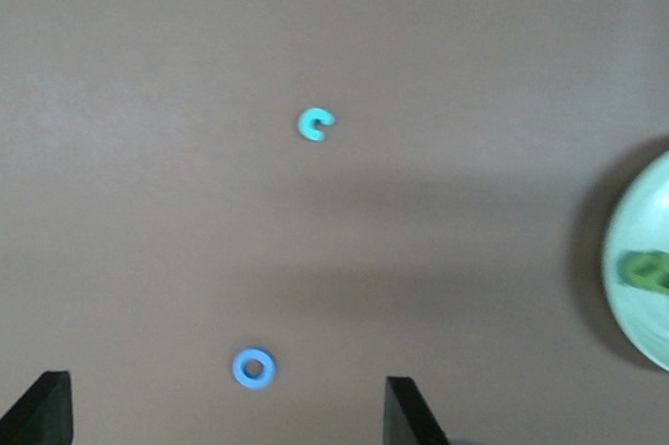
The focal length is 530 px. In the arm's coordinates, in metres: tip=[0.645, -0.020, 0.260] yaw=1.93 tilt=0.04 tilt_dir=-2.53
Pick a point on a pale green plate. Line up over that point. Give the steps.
Pale green plate: pixel (657, 214)
Going straight down, the gripper lands at: (253, 261)
Error right in the image ≈ 0.321 m
Error up in the image ≈ 0.031 m
Image right, in the arm's axes = (cos(yaw), sin(yaw)) = (cos(1.93), sin(1.93)) = (-0.352, 0.936)
Image up, in the arm's axes = (-sin(yaw), cos(yaw)) = (-0.936, -0.352)
Move = error right × image right + error up × image up = 0.321 × (-0.352, 0.936) + 0.031 × (-0.936, -0.352) = (-0.142, 0.290) m
New position = tip + move = (0.645, -0.020) + (-0.142, 0.290) = (0.503, 0.270) m
Length of the move = √((-0.142)² + 0.290²) = 0.323 m
Lined up to begin with (within 0.02 m)? 0.323 ≥ 0.02, so no
